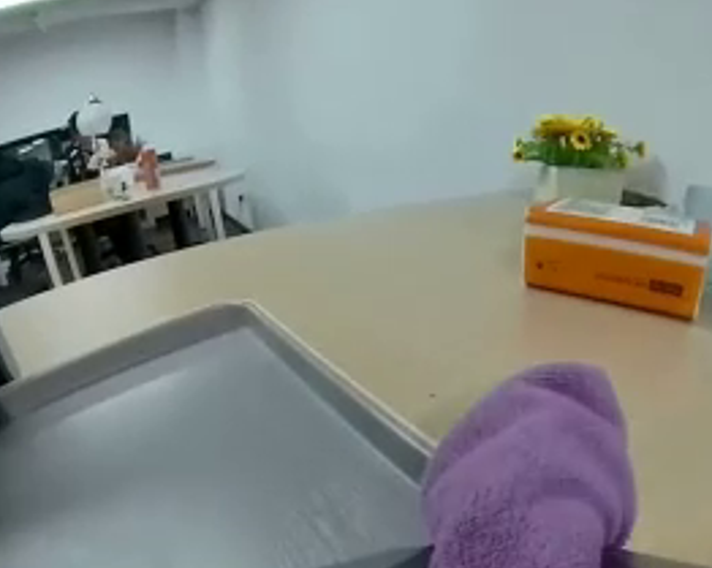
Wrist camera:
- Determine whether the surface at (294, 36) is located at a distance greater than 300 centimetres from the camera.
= No.
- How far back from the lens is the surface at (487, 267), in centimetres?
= 40.7
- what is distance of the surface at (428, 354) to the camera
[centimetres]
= 26.0
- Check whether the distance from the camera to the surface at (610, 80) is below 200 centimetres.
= Yes.
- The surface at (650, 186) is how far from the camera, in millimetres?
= 622
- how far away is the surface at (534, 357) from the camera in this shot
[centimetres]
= 23.7
